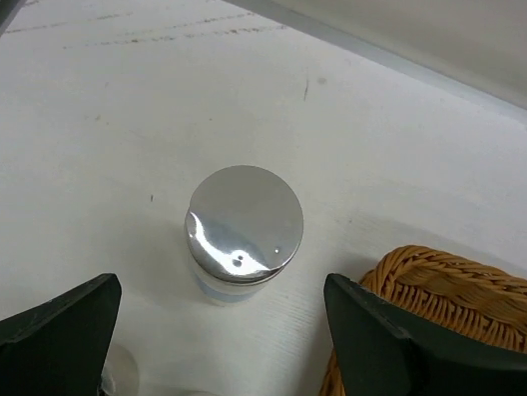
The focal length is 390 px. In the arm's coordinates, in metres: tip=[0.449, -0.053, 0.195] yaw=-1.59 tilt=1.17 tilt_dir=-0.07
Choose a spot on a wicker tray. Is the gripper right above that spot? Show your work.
Wicker tray: at (501, 309)
Where the gripper would land: (204, 321)
Error right in the picture ≈ 0.233 m
Error up in the picture ≈ 0.005 m
Picture right, in the arm's axes = (cos(yaw), sin(yaw)) = (cos(-1.59), sin(-1.59)) = (-0.019, -1.000)
Picture up, in the arm's axes = (-sin(yaw), cos(yaw)) = (1.000, -0.019)
Move = error right · picture right + error up · picture up = 0.233 · (-0.019, -1.000) + 0.005 · (1.000, -0.019) = (0.001, -0.233) m
Target = tip + move = (0.449, -0.053) + (0.001, -0.233) = (0.450, -0.286) m
Distance to move = √(0.001² + (-0.233)²) = 0.233 m
Lined up (within 0.02 m)? 0.233 ≥ 0.02, so no
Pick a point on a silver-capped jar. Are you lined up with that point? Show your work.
Silver-capped jar: at (244, 219)
Where the gripper would land: (204, 321)
Error right in the picture ≈ 0.013 m
Error up in the picture ≈ 0.036 m
Picture right, in the arm's axes = (cos(yaw), sin(yaw)) = (cos(-1.59), sin(-1.59)) = (-0.019, -1.000)
Picture up, in the arm's axes = (-sin(yaw), cos(yaw)) = (1.000, -0.019)
Move = error right · picture right + error up · picture up = 0.013 · (-0.019, -1.000) + 0.036 · (1.000, -0.019) = (0.036, -0.014) m
Target = tip + move = (0.449, -0.053) + (0.036, -0.014) = (0.485, -0.067) m
Distance to move = √(0.036² + (-0.014)²) = 0.039 m
Lined up (within 0.02 m)? 0.039 ≥ 0.02, so no
